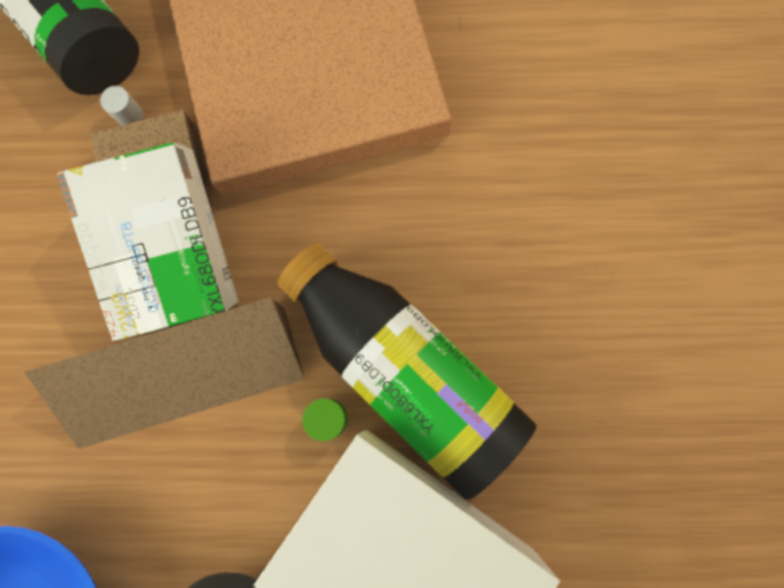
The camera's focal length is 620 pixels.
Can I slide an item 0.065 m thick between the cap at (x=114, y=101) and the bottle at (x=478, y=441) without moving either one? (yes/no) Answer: yes
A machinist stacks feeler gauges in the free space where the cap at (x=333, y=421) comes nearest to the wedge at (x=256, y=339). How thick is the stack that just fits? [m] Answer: 0.014 m
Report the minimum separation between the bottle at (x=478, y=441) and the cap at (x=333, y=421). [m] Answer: 0.011 m
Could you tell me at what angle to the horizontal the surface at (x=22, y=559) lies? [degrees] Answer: 34°
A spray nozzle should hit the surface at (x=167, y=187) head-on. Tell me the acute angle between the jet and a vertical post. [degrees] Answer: 18°
